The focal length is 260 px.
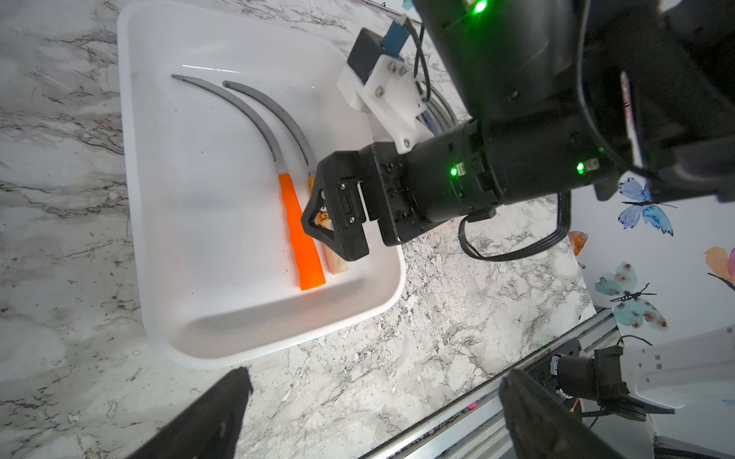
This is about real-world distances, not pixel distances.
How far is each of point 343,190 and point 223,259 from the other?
197 millimetres

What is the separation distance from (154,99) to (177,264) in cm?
18.2

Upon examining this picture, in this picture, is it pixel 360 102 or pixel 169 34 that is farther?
pixel 169 34

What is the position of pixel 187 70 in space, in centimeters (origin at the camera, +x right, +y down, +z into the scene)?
(-22.7, -19.0, 32.1)

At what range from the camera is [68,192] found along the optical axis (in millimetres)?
244

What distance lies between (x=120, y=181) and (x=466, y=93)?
1.095 feet

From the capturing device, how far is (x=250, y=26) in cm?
31.8

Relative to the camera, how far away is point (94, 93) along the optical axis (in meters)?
0.274

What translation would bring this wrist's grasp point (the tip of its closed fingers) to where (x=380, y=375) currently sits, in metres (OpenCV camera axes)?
(0.014, 0.126, 0.245)

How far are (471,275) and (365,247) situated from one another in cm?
35.3

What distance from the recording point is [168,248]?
26.7cm

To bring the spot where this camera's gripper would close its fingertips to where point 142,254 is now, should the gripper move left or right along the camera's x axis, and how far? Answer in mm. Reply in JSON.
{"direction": "left", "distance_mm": 174}

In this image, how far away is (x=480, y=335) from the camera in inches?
17.18

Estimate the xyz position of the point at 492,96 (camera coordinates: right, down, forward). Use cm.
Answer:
(6.0, -6.3, 12.7)

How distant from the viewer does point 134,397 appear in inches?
8.96

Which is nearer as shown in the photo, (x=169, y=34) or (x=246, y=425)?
(x=246, y=425)

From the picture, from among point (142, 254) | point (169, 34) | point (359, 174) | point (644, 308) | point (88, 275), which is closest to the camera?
point (359, 174)

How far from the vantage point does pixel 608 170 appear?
0.388 ft

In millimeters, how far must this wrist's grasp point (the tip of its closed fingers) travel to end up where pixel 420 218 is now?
109

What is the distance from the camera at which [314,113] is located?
0.394 m

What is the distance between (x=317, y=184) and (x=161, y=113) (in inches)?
10.22

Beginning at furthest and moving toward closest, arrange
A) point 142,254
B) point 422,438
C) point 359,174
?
point 422,438 → point 142,254 → point 359,174

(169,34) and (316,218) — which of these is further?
(169,34)

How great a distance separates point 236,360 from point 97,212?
0.650ft

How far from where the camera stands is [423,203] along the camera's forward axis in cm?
17.2

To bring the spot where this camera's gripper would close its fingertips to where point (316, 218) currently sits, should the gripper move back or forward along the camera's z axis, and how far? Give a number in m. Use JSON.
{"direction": "forward", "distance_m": 0.091}

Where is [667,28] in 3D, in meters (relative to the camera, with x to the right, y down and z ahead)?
(0.113, -0.073, 0.098)
